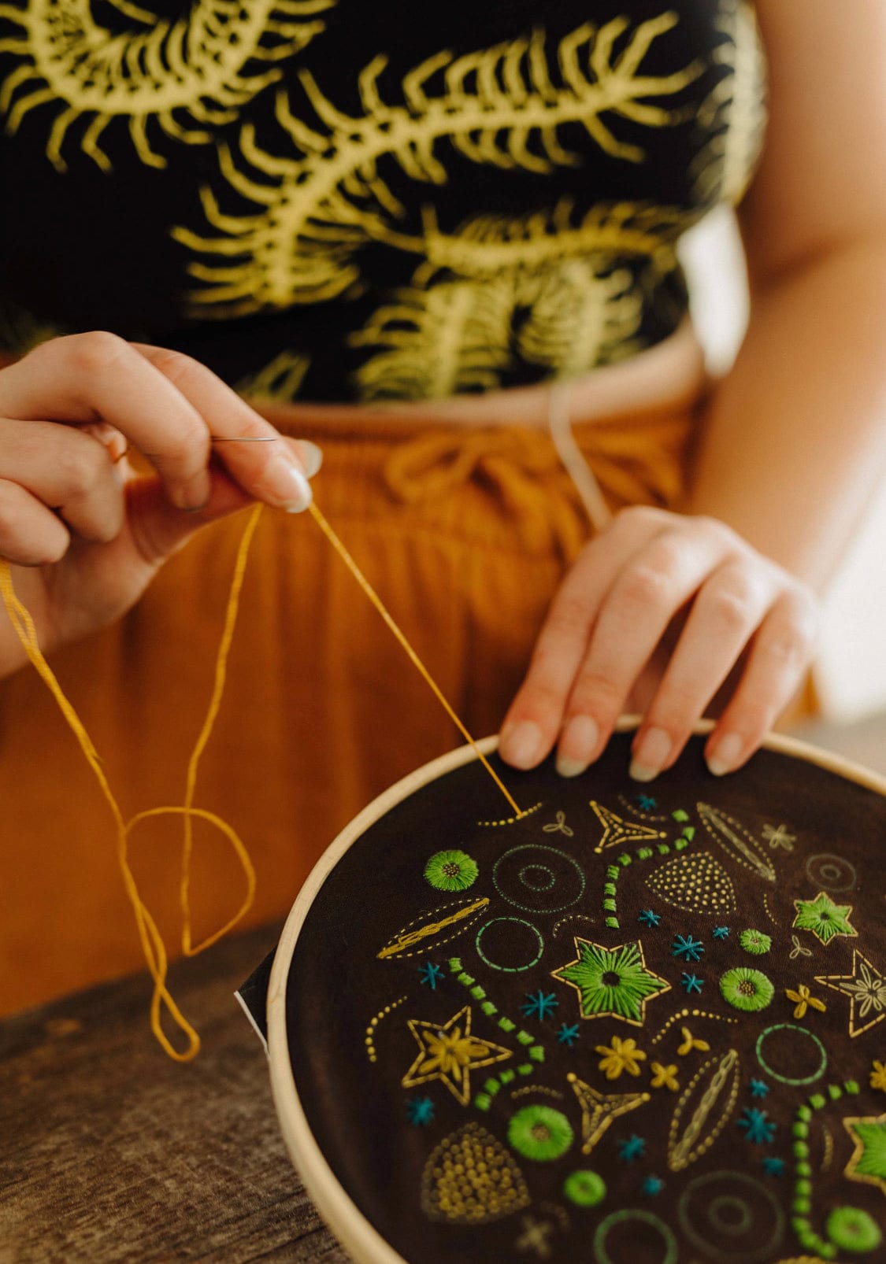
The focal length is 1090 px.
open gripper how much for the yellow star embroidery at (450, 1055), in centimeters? 2.7 cm
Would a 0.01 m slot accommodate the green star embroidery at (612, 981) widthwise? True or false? false
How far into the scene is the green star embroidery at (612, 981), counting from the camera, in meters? I'd estimate 0.330 m.
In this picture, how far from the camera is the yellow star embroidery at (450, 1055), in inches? Somewhere near 12.1 in.
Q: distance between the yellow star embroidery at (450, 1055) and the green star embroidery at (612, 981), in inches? Looks like 2.2 in.
